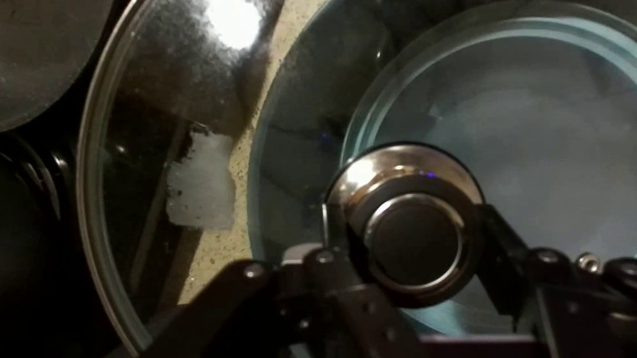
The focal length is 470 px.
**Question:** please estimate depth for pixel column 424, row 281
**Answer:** about 15 centimetres

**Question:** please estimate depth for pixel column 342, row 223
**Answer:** about 15 centimetres

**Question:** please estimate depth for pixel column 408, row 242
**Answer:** about 15 centimetres

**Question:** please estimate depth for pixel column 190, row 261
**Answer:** about 42 centimetres

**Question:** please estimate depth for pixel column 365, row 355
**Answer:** about 8 centimetres

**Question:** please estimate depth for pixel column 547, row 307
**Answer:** about 10 centimetres

